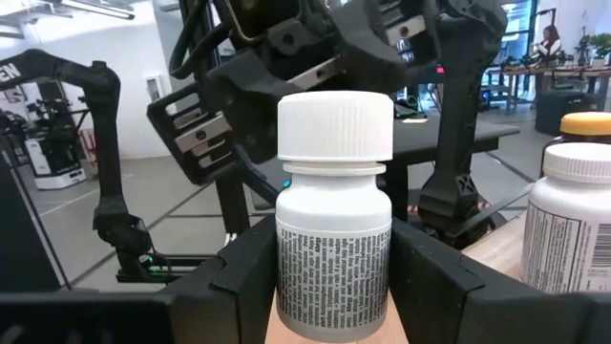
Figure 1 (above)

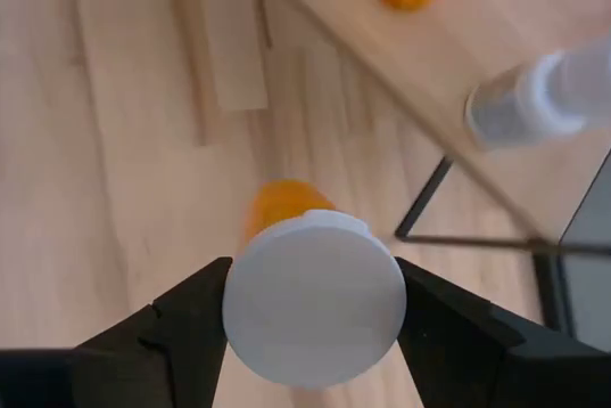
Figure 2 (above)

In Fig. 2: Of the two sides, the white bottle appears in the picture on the right.
